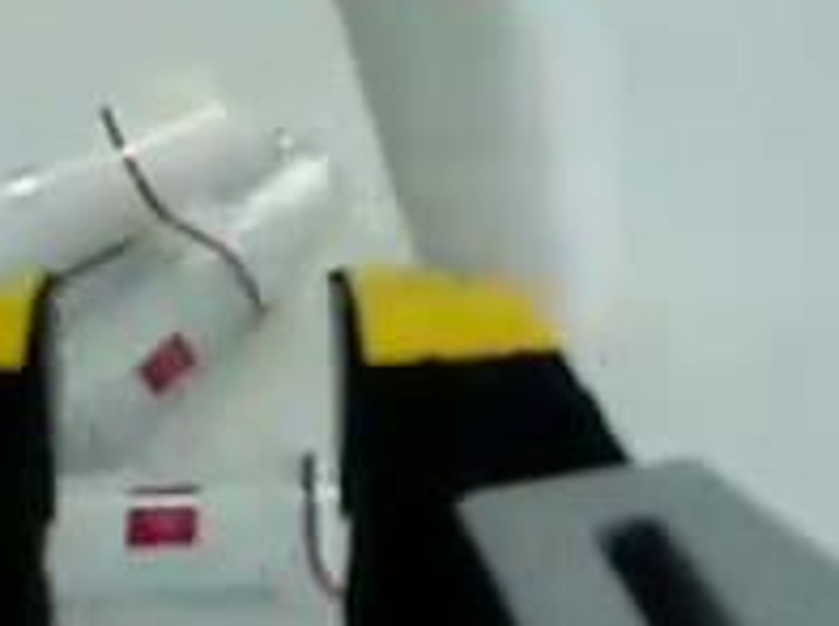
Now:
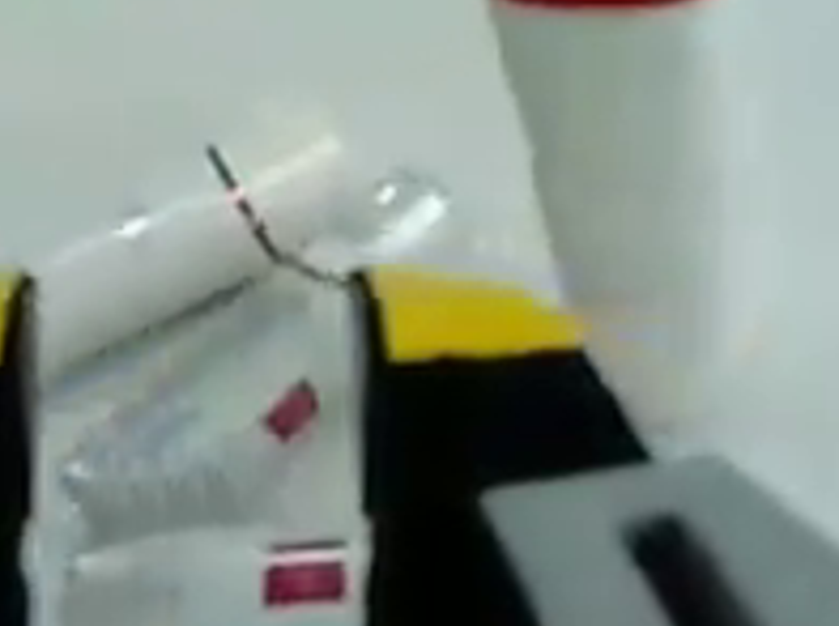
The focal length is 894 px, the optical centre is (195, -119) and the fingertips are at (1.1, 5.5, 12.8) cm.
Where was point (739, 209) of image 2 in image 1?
[581, 176]
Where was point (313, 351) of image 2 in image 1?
[183, 305]
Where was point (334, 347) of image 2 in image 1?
[205, 303]
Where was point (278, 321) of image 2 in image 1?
[152, 275]
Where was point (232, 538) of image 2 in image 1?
[99, 484]
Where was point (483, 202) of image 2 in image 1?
[368, 168]
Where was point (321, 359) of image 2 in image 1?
[192, 314]
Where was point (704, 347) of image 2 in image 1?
[563, 312]
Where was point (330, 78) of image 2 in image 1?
[235, 52]
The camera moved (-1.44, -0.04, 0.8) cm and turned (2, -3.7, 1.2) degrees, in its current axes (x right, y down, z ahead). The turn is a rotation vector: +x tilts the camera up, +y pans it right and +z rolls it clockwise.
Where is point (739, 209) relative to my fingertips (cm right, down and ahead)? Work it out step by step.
Same point in image 1: (581, 176)
Lens distortion: too large to triangulate
Estimated depth: about 12.5 cm
Right of the camera: about 9.3 cm
Down from the camera: about 5.6 cm
From the fingertips = (right, down, depth) - fingertips = (9.3, 5.6, 12.5) - (1.1, 5.5, 12.8) = (8.2, 0.1, -0.3) cm
Between the fingers? no
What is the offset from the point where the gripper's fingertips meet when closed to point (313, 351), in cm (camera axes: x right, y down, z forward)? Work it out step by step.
Same point in image 1: (183, 305)
Lens distortion: too large to triangulate
Estimated depth: about 19.0 cm
Right of the camera: about 2.8 cm
Down from the camera: about 11.2 cm
From the fingertips = (right, down, depth) - fingertips = (2.8, 11.2, 19.0) - (1.1, 5.5, 12.8) = (1.7, 5.7, 6.2) cm
Between the fingers? no
